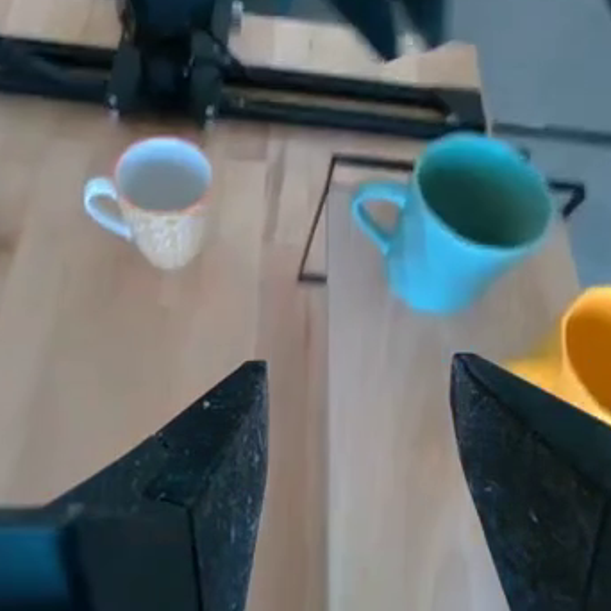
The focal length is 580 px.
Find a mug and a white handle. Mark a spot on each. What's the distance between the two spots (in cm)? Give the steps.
Mug: pixel (158, 190), depth ≈ 50.8 cm
White handle: pixel (97, 188), depth ≈ 49.0 cm
Offset in the image plane ≈ 4.7 cm
Depth offset = 50.8 - 49.0 = 1.8 cm
Distance = sqrt(offset in the image plane^2 + depth offset^2) = sqrt(4.7^2 + 1.8^2) = 5.0 cm
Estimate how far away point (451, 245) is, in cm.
33.8
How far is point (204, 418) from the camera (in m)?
0.079
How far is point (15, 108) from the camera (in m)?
0.637
